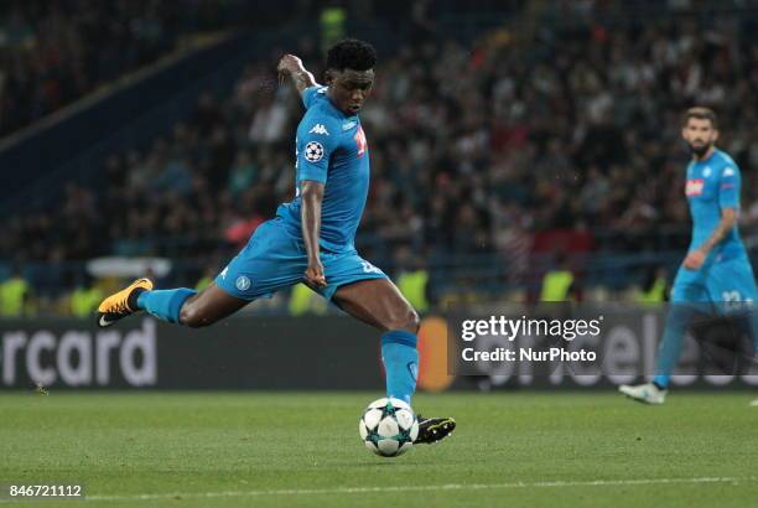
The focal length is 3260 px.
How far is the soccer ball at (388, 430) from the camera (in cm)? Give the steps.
Opposite edges: (358, 425), (419, 425)
True size ≈ 30.8 cm
Size in the image = 419 − 358 = 61 px
Distance from the camera = focal length × true size / size in the image = 3260 × 30.8 / 61 = 1646.0 cm
